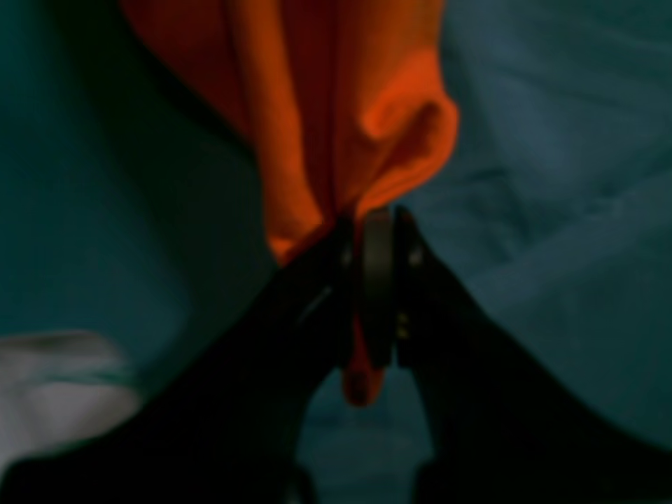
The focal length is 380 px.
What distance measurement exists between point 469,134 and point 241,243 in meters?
0.097

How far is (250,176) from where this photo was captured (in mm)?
143

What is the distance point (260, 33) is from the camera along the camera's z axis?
0.348ft

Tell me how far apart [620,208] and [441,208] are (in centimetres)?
8.1

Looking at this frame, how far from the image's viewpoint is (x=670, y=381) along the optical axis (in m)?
0.185

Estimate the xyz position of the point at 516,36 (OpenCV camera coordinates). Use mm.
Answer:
(65, -78, 131)

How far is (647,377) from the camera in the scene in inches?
7.23

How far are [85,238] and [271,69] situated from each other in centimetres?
9.5

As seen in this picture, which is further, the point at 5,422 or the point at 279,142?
the point at 5,422

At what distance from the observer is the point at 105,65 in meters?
0.131

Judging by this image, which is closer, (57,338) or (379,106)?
(379,106)

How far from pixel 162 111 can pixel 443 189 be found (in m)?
0.104

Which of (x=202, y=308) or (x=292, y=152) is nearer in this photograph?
(x=292, y=152)

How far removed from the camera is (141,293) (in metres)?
0.156

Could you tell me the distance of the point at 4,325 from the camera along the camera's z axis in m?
0.157

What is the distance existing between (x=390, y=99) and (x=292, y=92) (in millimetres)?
28

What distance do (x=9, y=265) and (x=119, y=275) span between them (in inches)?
1.47

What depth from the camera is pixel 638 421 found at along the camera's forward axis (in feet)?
0.637

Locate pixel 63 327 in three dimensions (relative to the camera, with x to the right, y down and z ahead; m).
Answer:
(-0.105, 0.029, 0.158)

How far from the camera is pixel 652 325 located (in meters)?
0.173

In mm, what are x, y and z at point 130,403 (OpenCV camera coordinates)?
(-87, 65, 171)
